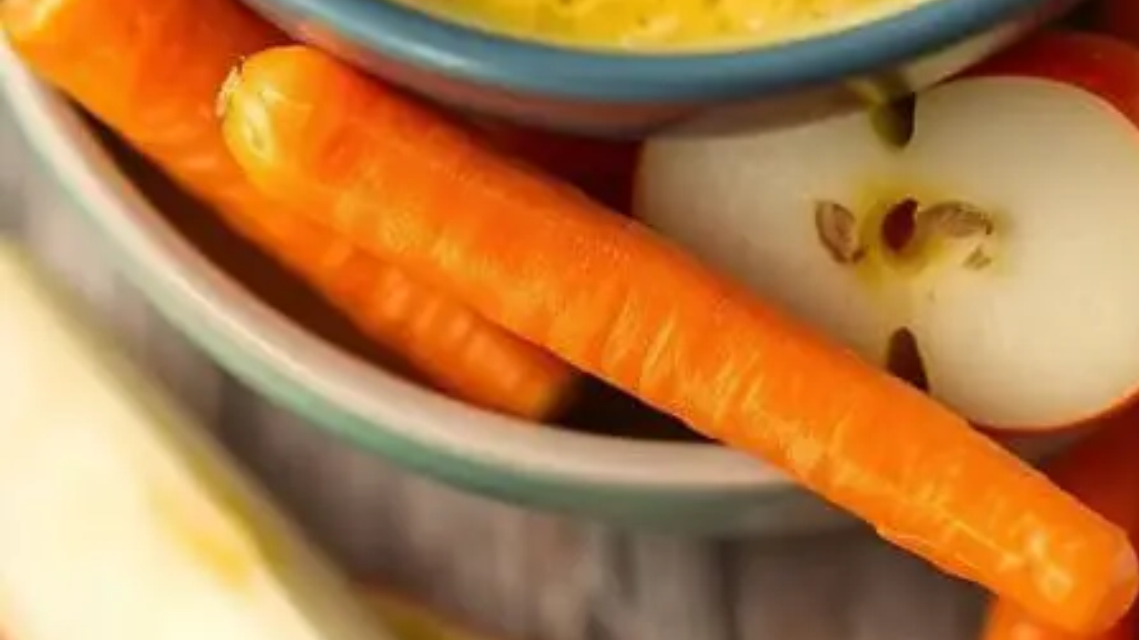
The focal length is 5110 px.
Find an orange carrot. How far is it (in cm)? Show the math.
Pixel: (668, 330)
Edge pixels: (230, 87), (1132, 595)
Apparent span = √((1132 − 230)² + (595 − 87)²) = 1035 px
Real span ≈ 11.0 cm
Distance = focal length × real span / apparent span = 5110 × 11.0 / 1035 = 54.3 cm
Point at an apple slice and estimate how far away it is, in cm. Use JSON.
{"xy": [979, 228], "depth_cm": 55.2}
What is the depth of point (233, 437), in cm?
59.9
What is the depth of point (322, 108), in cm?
54.1
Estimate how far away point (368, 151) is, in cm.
54.5
